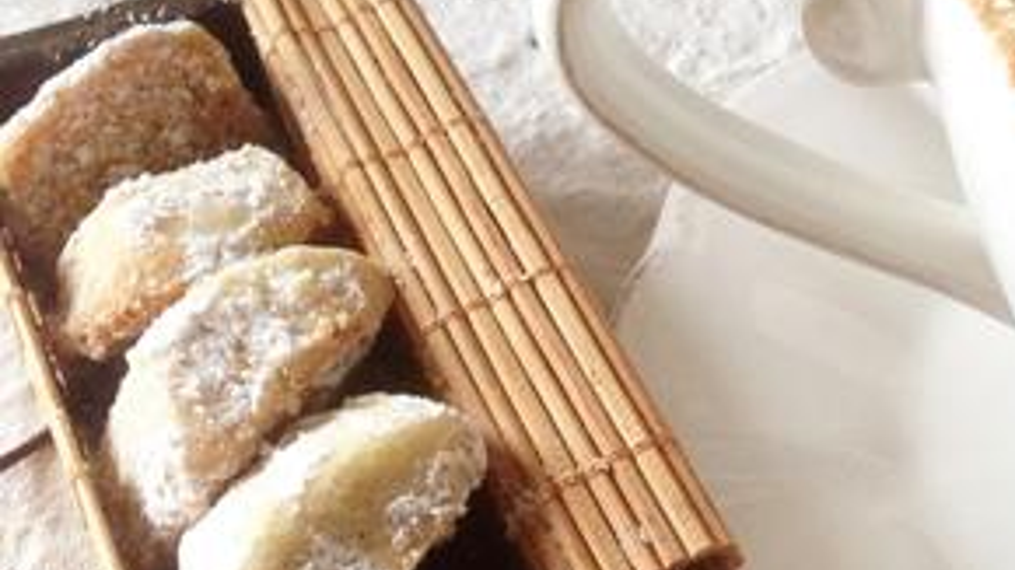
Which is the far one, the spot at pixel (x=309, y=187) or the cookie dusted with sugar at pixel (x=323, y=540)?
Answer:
The spot at pixel (x=309, y=187).
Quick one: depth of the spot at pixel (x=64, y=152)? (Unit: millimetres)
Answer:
~425 mm.
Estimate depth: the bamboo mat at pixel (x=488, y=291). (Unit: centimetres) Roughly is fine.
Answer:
~42 cm.
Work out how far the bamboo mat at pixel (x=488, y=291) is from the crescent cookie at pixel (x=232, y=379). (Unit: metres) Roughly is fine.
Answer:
~0.04 m.
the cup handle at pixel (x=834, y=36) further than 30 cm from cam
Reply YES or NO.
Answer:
YES.
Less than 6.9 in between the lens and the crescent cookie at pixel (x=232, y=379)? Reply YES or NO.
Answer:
NO.
